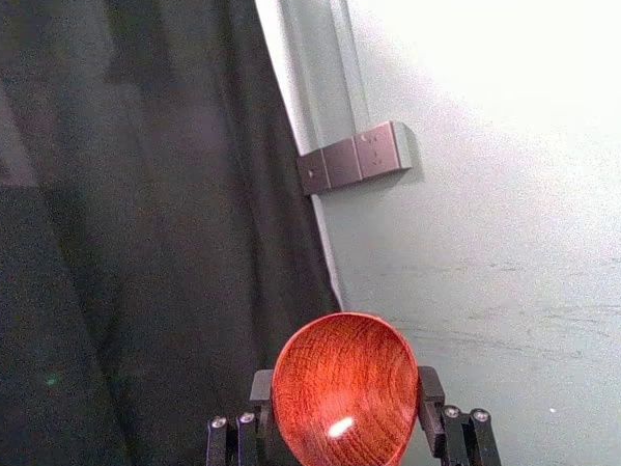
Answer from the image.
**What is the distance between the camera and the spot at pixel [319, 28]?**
0.817 m

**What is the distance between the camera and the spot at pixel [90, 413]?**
0.727 m

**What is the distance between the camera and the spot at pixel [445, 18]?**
0.639 m

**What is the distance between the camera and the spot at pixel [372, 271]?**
0.856 m

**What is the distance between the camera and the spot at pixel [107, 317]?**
0.754 m

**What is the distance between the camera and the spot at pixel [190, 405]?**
0.823 m

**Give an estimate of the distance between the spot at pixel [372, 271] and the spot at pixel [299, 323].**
0.204 m

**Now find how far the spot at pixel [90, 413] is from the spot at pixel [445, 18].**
0.902 m

